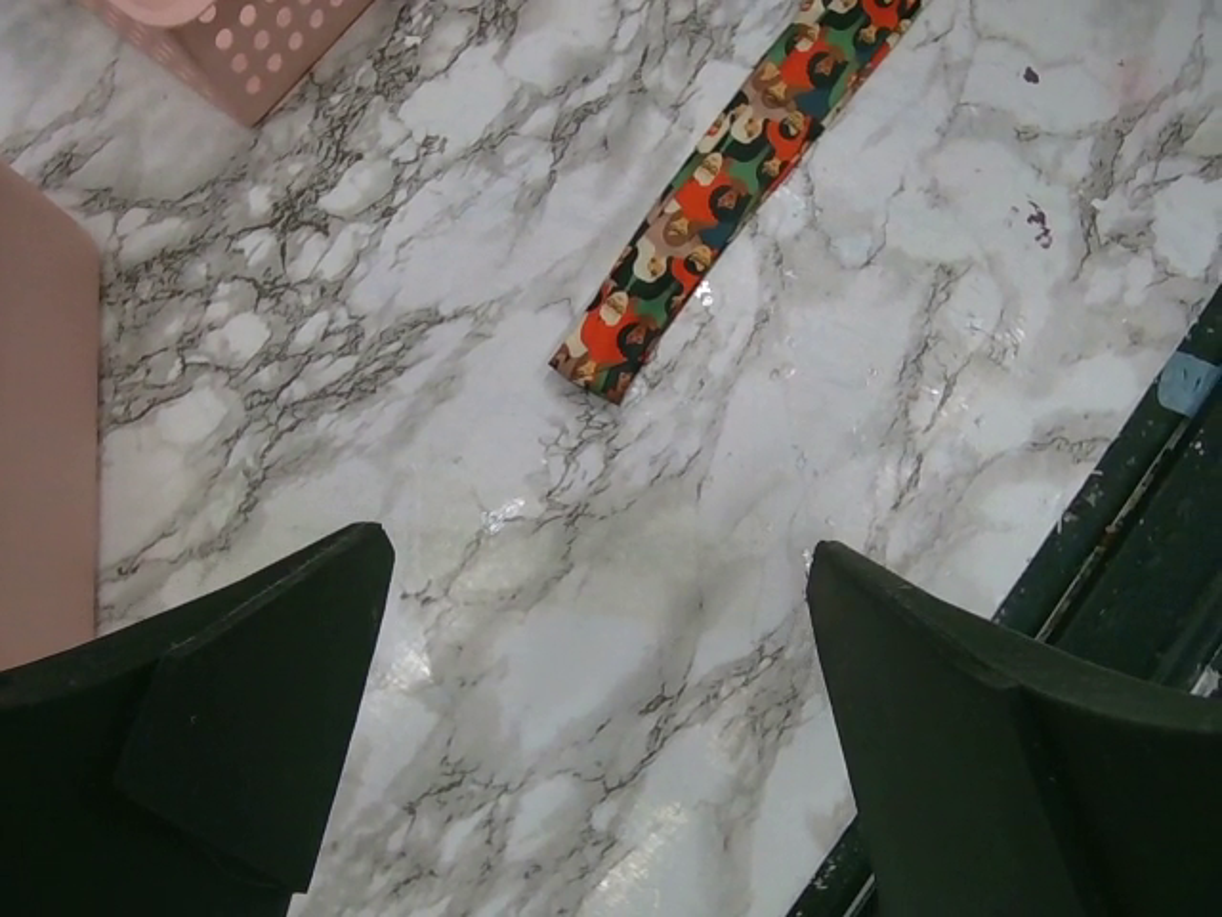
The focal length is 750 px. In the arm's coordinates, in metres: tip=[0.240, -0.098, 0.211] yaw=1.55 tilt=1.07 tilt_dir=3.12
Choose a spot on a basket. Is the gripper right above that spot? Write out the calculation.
Basket: at (239, 52)
Spot straight below the gripper: (598, 591)
Offset right in the picture ≈ -0.158 m
Offset up in the picture ≈ 0.231 m
Picture right, in the arm's axes = (cos(yaw), sin(yaw)) = (cos(1.55), sin(1.55)) = (0.021, 1.000)
Picture up, in the arm's axes = (-sin(yaw), cos(yaw)) = (-1.000, 0.021)
Move = offset right × picture right + offset up × picture up = -0.158 × (0.021, 1.000) + 0.231 × (-1.000, 0.021) = (-0.234, -0.153) m
Goal = tip + move = (0.240, -0.098) + (-0.234, -0.153) = (0.006, -0.251) m
Distance to move = √((-0.234)² + (-0.153)²) = 0.280 m
Lined up (within 0.02 m)? 0.280 ≥ 0.02, so no
